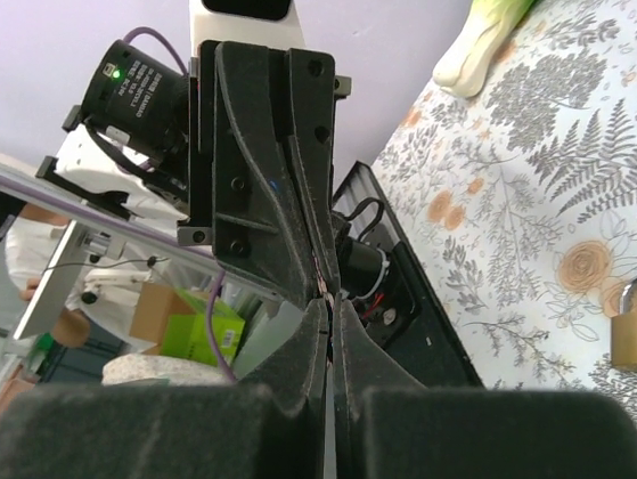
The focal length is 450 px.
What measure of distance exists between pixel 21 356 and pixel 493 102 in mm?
2729

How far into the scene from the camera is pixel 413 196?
0.57m

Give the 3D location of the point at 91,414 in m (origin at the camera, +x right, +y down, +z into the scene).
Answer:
(-0.017, 0.013, 0.034)

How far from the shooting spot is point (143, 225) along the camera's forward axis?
0.81 meters

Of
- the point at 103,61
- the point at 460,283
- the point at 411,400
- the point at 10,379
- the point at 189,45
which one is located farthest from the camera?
the point at 10,379

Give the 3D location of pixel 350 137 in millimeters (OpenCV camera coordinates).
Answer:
(55, -175, 775)

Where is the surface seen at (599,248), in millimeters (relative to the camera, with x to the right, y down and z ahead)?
(193, 6, 296)

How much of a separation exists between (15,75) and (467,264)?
2.275ft

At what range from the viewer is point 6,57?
0.66 m

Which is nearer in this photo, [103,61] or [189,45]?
[103,61]

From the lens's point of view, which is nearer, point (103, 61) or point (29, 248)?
point (103, 61)

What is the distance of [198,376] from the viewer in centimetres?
82.2

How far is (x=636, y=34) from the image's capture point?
0.35 metres

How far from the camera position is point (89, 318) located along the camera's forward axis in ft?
4.84

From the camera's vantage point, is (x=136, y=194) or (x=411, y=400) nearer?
(x=411, y=400)

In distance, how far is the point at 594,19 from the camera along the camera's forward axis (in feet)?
1.32

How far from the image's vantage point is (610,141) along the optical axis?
327mm

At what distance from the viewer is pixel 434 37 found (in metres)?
0.70

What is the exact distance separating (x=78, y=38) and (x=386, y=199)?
0.49 meters

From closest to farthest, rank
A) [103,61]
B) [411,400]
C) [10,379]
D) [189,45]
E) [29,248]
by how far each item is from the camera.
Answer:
[411,400] → [103,61] → [189,45] → [29,248] → [10,379]

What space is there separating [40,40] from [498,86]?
62.6cm

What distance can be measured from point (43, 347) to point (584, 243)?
279.3 centimetres

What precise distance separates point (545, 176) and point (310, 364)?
352 millimetres
